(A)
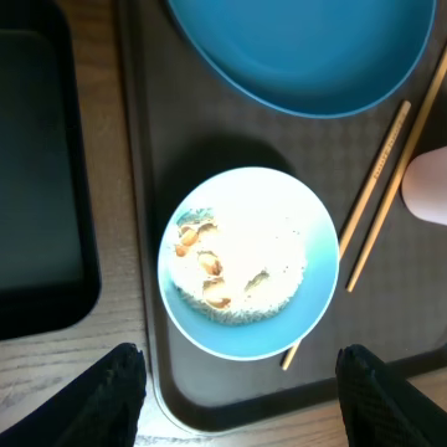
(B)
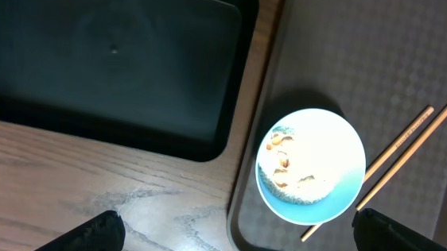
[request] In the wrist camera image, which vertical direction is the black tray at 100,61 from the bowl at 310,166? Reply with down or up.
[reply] up
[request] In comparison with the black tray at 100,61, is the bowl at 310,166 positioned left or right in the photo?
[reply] right
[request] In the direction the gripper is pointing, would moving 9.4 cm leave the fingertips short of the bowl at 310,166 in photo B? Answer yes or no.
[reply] Yes
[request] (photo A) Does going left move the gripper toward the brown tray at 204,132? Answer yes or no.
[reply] Yes
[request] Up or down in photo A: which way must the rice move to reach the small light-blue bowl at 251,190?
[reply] up
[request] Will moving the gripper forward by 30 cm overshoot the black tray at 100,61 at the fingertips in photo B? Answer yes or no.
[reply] Yes
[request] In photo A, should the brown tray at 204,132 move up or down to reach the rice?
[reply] down
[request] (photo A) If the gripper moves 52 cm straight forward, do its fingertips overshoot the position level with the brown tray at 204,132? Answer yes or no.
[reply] Yes
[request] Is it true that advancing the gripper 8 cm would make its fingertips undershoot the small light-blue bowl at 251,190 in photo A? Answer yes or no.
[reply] Yes
